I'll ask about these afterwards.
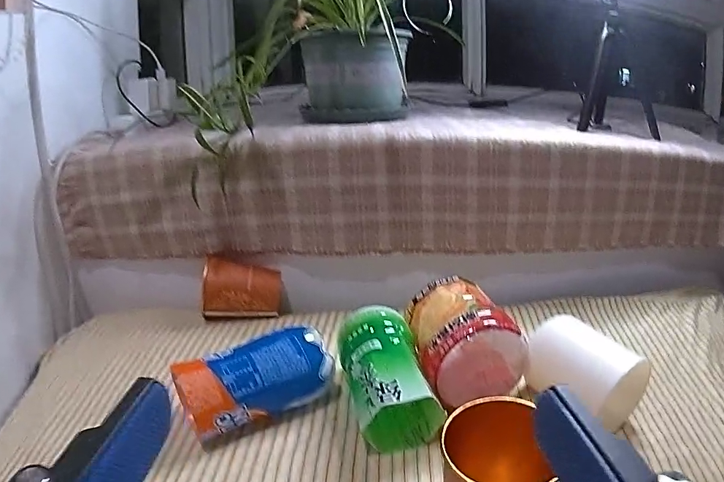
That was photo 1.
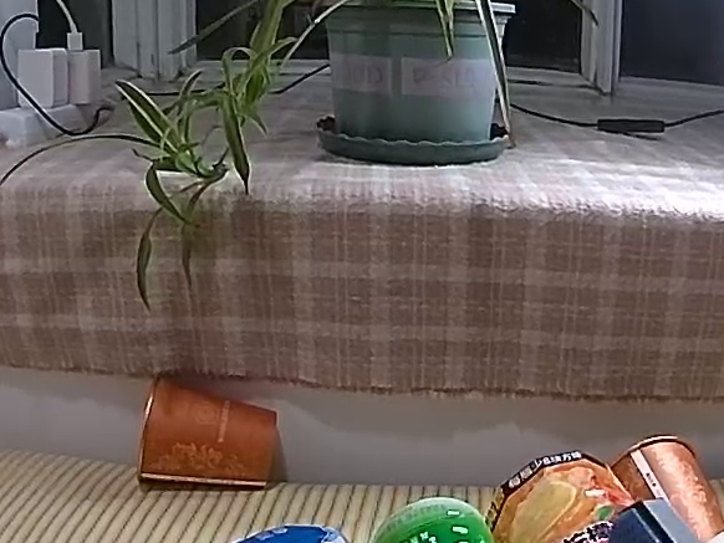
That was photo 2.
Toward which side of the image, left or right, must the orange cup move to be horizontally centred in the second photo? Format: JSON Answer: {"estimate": "right"}
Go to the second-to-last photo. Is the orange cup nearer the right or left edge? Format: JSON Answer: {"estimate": "right"}
